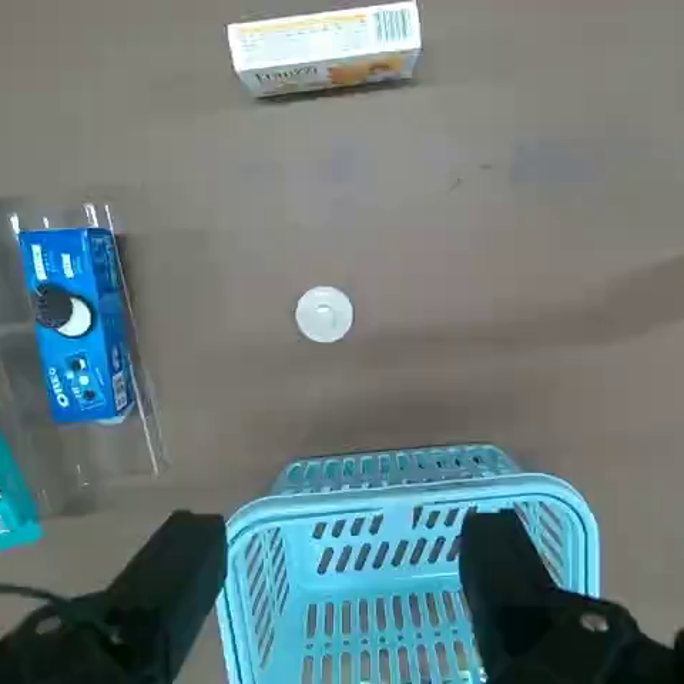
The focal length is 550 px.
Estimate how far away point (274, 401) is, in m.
0.605
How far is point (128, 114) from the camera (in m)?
0.541
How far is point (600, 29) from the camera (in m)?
0.547
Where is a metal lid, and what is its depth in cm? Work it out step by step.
Location: (324, 315)
Endpoints: (294, 314), (354, 314)
Apparent span = 354 - 294 = 60 px
True span ≈ 6.3 cm
Depth = focal length × true span / apparent span = 550 × 6.3 / 60 = 57.8 cm
